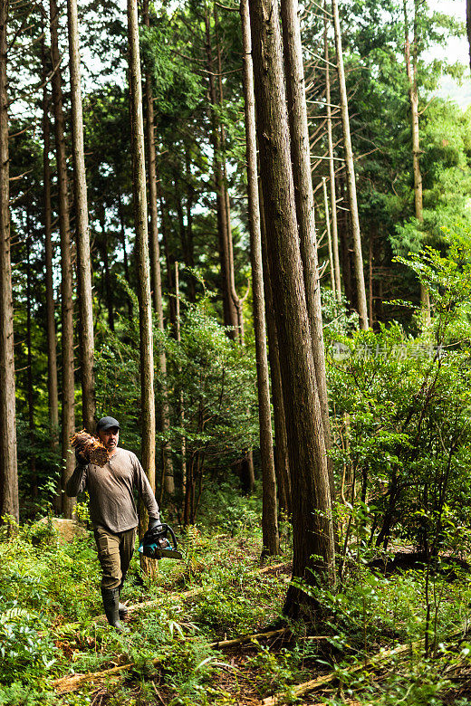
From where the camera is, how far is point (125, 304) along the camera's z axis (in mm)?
27560

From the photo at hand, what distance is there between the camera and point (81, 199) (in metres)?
12.2

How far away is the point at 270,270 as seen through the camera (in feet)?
19.9

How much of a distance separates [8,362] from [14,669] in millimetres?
9112

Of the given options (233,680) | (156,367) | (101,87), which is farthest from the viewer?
(101,87)

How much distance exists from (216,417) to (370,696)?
1090 centimetres

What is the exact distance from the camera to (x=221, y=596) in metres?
6.48

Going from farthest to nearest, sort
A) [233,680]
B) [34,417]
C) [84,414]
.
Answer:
[34,417]
[84,414]
[233,680]

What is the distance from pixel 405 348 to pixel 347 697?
5.60m

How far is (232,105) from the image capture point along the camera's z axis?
16.4m

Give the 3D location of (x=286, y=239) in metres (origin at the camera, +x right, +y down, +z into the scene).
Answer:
(0.51, -1.14, 5.95)

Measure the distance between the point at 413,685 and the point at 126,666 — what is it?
256cm

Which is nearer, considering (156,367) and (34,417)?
(156,367)

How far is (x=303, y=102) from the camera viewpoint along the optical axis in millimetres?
8390

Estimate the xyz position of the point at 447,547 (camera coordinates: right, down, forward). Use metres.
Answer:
(2.42, 2.22, 6.79)

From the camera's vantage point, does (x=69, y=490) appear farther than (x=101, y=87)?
No

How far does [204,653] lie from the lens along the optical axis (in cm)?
499

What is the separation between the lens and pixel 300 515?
5.78 metres

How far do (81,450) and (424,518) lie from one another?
4112mm

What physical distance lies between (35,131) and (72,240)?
561 centimetres

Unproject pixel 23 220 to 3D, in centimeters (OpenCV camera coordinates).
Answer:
(-899, -562, 2512)

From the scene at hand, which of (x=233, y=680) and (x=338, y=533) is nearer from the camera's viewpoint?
(x=233, y=680)

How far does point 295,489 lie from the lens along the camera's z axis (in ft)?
19.1
